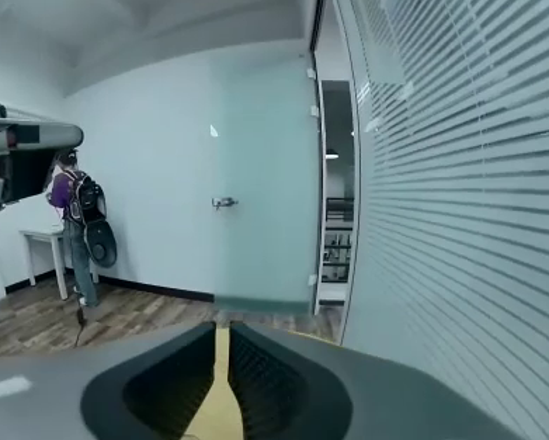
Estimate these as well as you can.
pixel x=96, y=309 camera depth (m)	1.44
camera range to pixel x=125, y=135 (m)	1.75
estimated 3D distance, pixel x=284, y=79 to pixel x=333, y=187 (m)	1.05
pixel x=96, y=309 distance from pixel x=280, y=256 (m)	1.79
camera depth of pixel x=333, y=187 (m)	2.01
